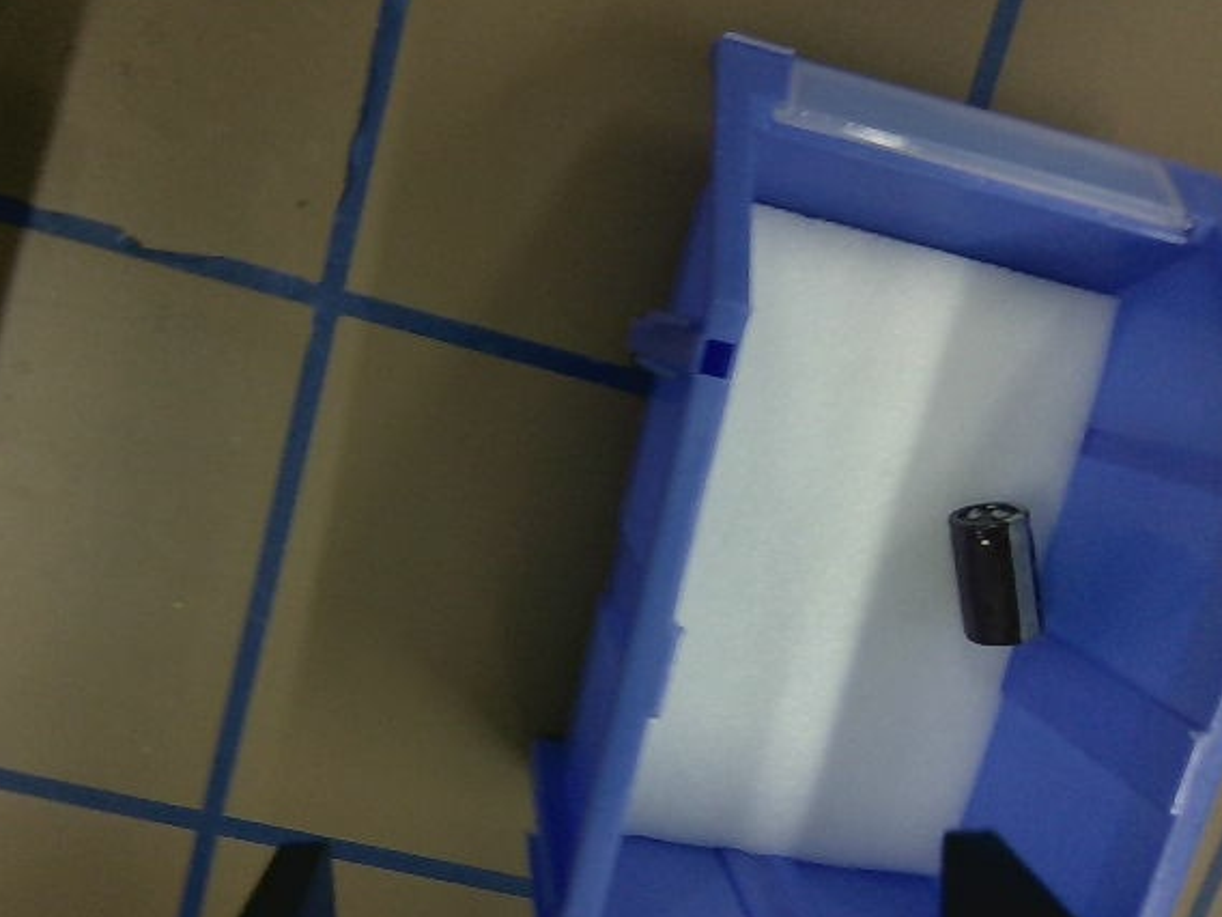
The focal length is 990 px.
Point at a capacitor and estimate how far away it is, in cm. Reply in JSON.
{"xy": [992, 537], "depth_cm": 42.0}
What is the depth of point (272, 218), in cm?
39.8
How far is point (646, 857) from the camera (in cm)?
43.8
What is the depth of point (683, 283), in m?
0.410
